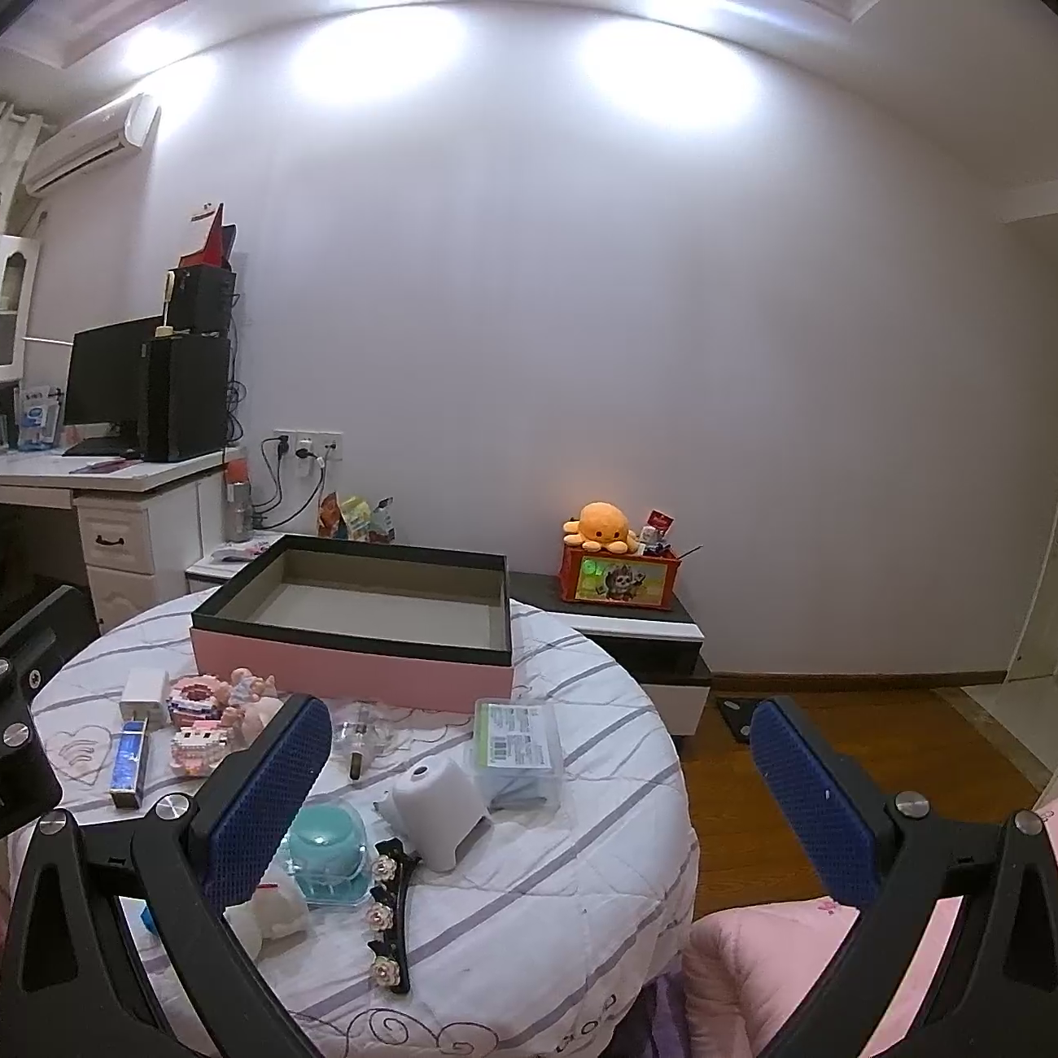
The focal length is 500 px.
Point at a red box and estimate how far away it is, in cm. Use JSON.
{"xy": [604, 578], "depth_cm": 141.8}
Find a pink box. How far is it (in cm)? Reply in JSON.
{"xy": [337, 618], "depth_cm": 50.2}
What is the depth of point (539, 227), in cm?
128.5
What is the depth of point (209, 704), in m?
0.305
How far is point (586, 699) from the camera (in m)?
0.427
